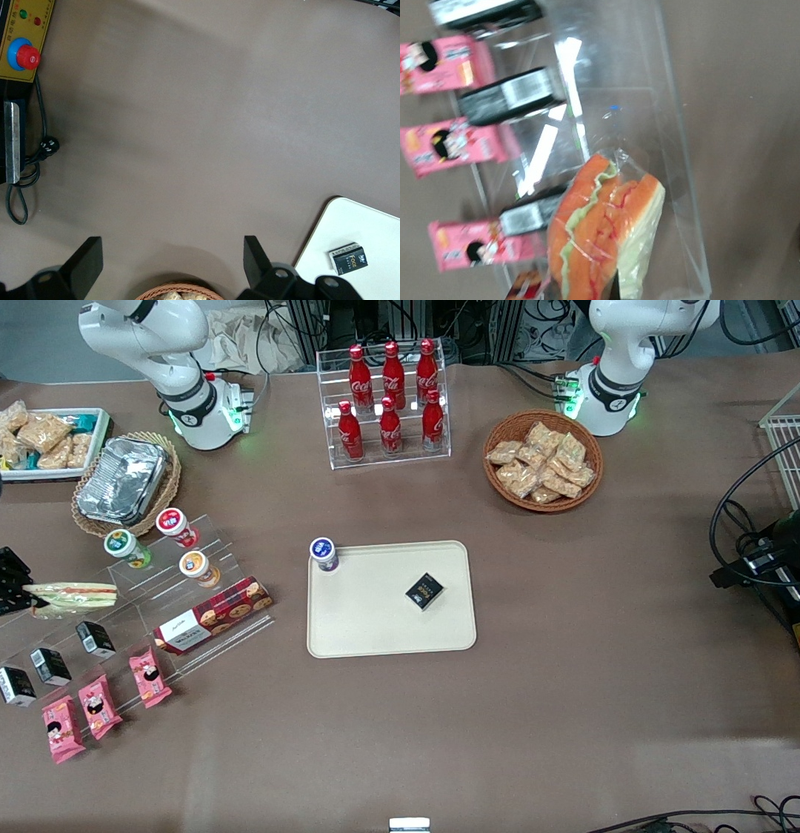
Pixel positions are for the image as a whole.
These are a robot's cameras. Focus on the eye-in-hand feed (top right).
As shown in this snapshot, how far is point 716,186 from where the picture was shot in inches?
15.44

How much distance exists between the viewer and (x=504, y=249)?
359 mm

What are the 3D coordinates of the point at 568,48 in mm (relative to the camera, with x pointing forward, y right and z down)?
(383, -35, -115)

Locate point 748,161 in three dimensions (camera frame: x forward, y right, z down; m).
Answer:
(0.384, 0.175, 0.014)

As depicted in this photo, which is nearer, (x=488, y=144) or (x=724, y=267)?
(x=488, y=144)

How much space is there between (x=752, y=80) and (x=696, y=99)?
0.064 metres

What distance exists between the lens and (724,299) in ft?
1.357

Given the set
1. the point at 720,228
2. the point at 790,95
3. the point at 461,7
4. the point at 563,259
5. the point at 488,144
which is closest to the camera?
the point at 563,259

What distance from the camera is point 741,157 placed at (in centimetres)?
38.4

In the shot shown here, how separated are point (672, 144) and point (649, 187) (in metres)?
0.231

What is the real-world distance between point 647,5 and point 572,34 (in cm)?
8.8

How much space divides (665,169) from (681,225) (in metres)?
0.074

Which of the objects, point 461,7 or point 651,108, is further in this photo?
point 651,108

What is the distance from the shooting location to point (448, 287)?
0.450 m

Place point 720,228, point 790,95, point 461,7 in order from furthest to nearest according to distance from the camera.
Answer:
point 720,228 > point 790,95 > point 461,7

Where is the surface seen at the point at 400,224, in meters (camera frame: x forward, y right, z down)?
(0.442, -0.269, 0.100)

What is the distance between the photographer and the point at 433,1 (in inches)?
9.78

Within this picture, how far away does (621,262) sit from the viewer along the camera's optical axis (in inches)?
5.58

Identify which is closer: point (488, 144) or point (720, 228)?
point (488, 144)

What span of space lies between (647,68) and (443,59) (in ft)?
0.700

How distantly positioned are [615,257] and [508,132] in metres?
0.251

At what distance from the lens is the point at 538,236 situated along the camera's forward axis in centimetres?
37.2

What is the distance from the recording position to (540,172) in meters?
0.407
